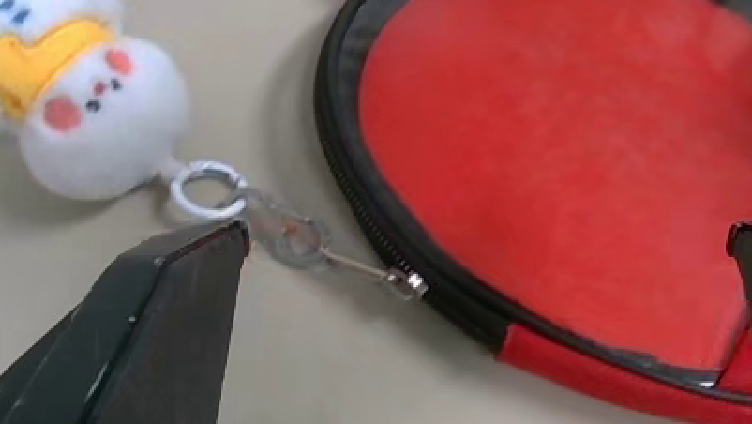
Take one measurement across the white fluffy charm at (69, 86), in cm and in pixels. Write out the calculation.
True span ~ 3.9 cm
Endpoints: (22, 155), (122, 12)
Apparent span = sqrt((122 - 22)**2 + (155 - 12)**2) = 174 px
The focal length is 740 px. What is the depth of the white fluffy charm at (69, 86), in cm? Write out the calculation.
Distance from the camera = focal length * true span / apparent span = 740 * 3.9 / 174 = 16.6 cm
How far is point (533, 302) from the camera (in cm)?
17.7
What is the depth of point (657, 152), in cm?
20.9
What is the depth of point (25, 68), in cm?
15.2
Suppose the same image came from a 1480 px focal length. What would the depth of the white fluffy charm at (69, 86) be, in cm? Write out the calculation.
Distance from the camera = focal length * true span / apparent span = 1480 * 3.9 / 174 = 33.2 cm
